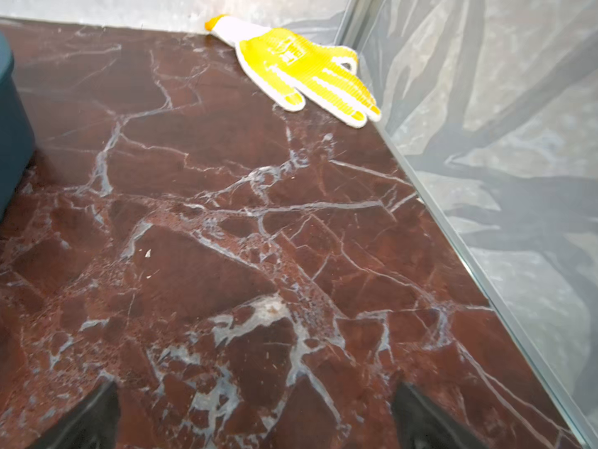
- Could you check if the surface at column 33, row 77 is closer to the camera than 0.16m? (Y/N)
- N.
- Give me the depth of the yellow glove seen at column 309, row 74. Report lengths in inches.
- 13.3in.
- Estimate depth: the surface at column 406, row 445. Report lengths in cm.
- 9.1cm.
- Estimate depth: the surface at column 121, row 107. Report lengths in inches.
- 9.1in.
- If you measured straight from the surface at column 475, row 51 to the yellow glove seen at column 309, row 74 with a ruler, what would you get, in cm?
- 16.3cm.
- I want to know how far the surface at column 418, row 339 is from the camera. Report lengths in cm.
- 20.6cm.
